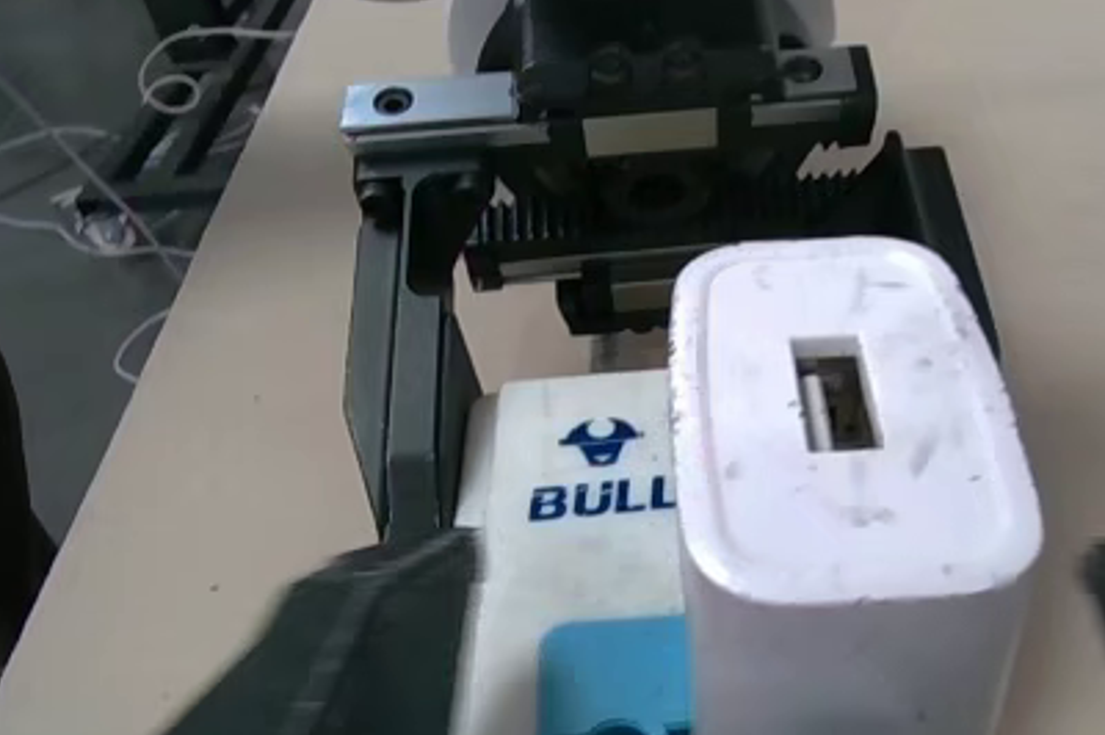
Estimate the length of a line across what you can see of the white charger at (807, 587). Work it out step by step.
True size ≈ 2.3 cm
Opposite edges: (686, 596), (1031, 571)
Size in pixels = √((1031 − 686)² + (596 − 571)²) = 346 px
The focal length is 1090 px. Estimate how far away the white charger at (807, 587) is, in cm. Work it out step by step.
Depth = focal length × true size ÷ size in pixels = 1090 × 2.3 ÷ 346 = 7.2 cm
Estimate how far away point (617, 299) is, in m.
0.18
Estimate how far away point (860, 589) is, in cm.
7.2
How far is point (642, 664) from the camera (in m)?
0.11
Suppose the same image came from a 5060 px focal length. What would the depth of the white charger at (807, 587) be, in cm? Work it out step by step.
Depth = focal length × true size ÷ size in pixels = 5060 × 2.3 ÷ 346 = 33.6 cm
